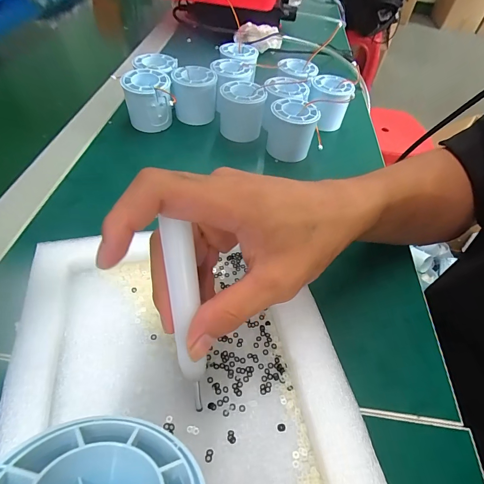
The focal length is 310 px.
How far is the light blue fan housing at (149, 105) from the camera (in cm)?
38.4
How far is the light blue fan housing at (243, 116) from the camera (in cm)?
39.1
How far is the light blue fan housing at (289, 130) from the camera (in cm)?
36.8
